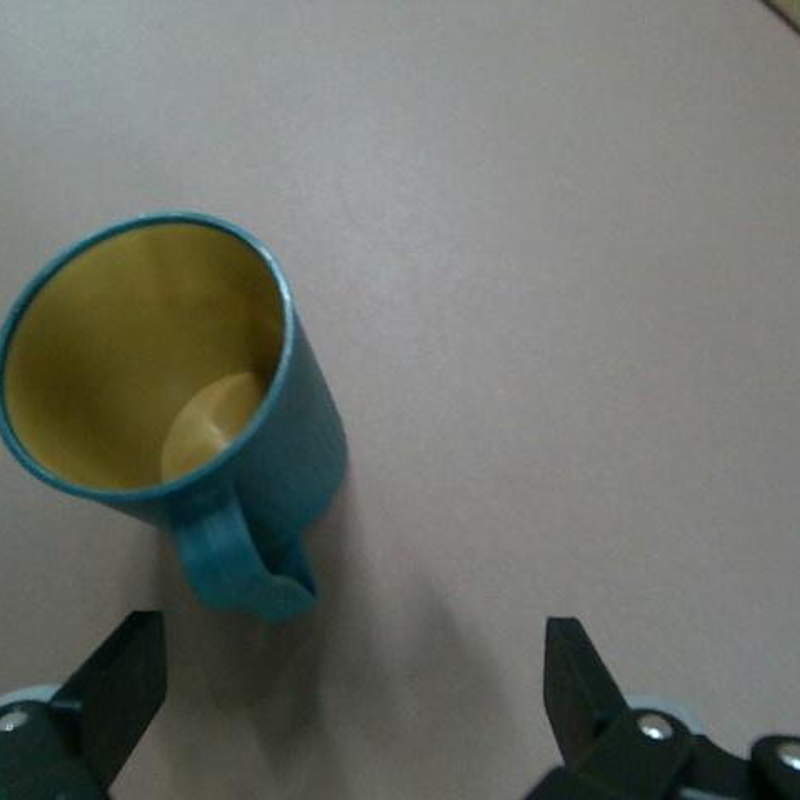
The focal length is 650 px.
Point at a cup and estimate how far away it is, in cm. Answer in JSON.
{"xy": [160, 392], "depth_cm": 24.0}
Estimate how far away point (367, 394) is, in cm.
25.7
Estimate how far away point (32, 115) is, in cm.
33.7
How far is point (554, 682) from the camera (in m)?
0.14
